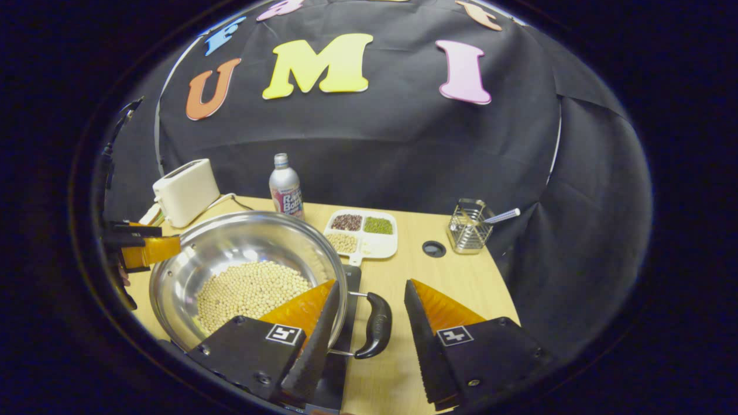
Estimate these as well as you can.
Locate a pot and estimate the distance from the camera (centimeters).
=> column 230, row 241, 24.3 centimeters
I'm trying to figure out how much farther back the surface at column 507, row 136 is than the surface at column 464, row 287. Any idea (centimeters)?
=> 17.5
